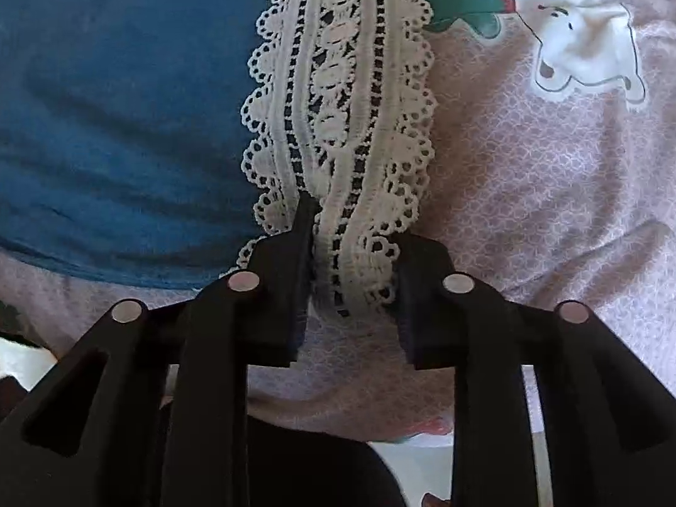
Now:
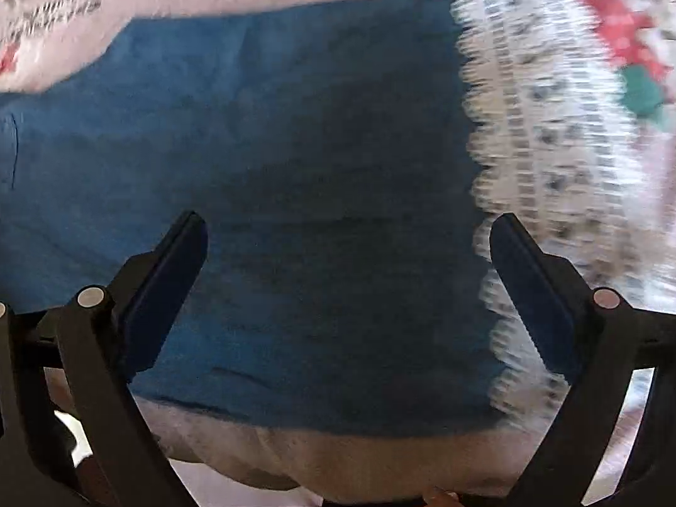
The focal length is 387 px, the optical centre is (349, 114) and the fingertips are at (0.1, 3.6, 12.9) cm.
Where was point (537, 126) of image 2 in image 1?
[322, 7]
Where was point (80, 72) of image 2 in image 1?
out of view
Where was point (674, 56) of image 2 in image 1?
out of view
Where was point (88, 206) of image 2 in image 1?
out of view
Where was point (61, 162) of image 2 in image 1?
out of view
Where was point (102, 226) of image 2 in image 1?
out of view
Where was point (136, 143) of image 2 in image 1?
[31, 39]
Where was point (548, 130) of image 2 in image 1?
[328, 10]
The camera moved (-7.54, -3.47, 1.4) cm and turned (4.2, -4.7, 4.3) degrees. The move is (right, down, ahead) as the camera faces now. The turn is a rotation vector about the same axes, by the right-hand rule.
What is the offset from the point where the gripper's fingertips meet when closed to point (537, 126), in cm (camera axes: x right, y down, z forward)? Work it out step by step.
Match in image 1: (322, 7)
Lens distortion: too large to triangulate
Estimated depth ~ 13.9 cm
Right of the camera ~ 7.4 cm
Down from the camera ~ 0.5 cm
From the fingertips = (right, down, depth) - fingertips = (7.4, 0.5, 13.9) - (0.1, 3.6, 12.9) = (7.3, -3.1, 1.0) cm
Would closing now pinch that exact spot? no
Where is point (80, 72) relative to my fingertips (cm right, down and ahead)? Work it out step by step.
Match in image 1: out of view, so can't triangulate
Estimated depth ~ 23.0 cm
Right of the camera ~ -19.5 cm
Down from the camera ~ -3.0 cm
From the fingertips = (right, down, depth) - fingertips = (-19.5, -3.0, 23.0) - (0.1, 3.6, 12.9) = (-19.6, -6.6, 10.1) cm
Would closing now pinch that exact spot? no
